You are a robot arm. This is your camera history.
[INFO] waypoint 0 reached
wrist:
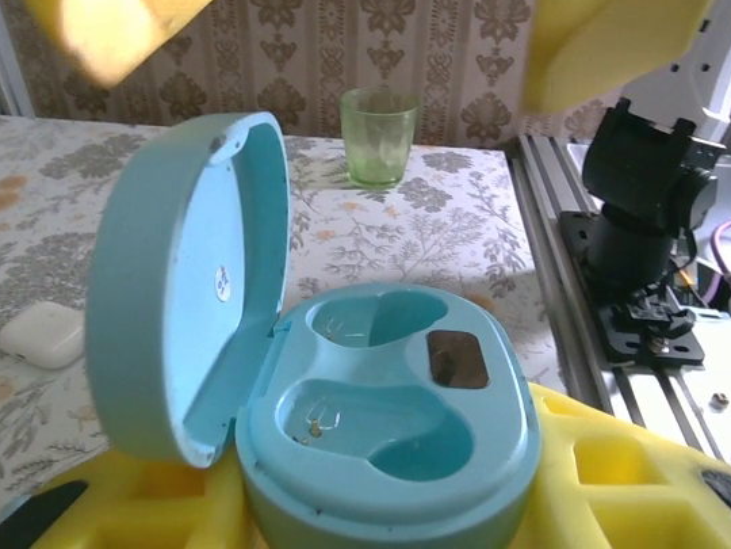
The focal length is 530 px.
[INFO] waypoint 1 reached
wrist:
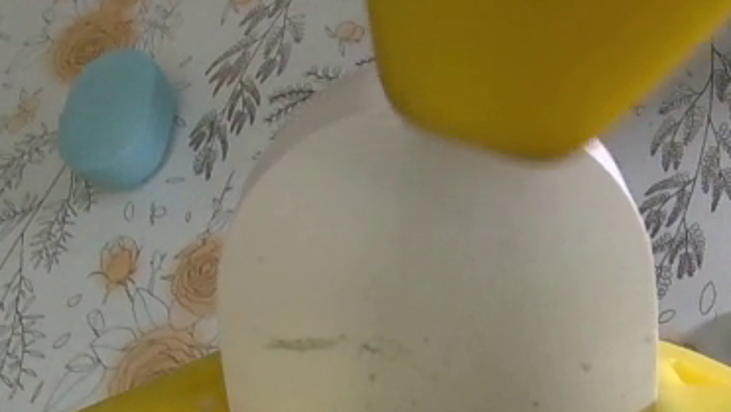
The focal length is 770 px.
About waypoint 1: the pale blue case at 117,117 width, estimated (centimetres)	4.5
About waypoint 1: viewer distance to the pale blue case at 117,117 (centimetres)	30.9
